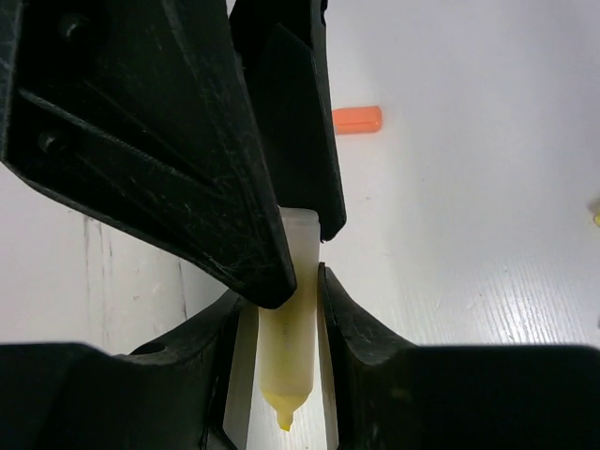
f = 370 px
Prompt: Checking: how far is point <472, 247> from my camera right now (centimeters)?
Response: 29.6 cm

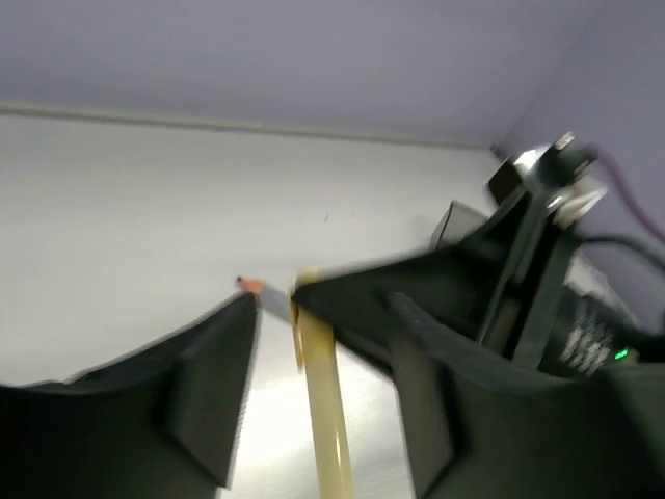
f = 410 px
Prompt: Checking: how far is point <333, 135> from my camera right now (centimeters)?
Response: 73.5 cm

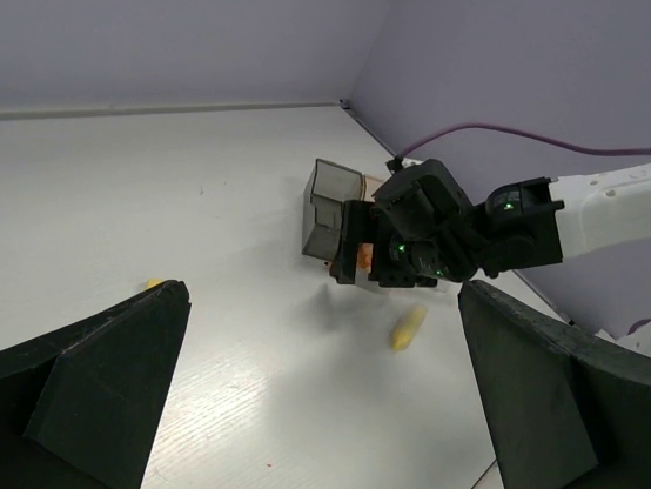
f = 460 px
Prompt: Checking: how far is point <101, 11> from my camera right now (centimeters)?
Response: 61.6 cm

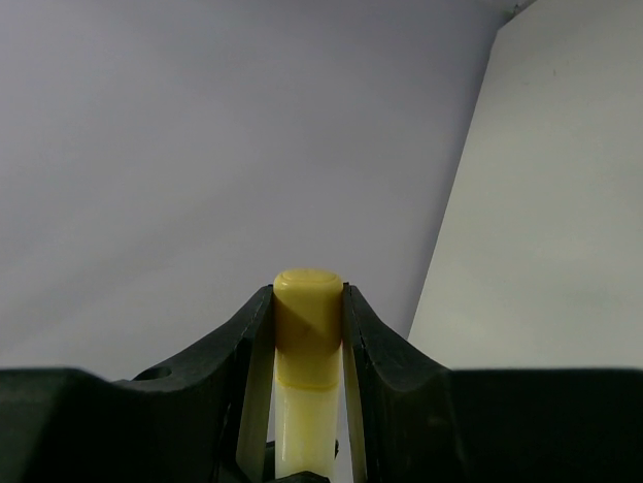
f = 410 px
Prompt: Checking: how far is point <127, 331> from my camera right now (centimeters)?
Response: 61.5 cm

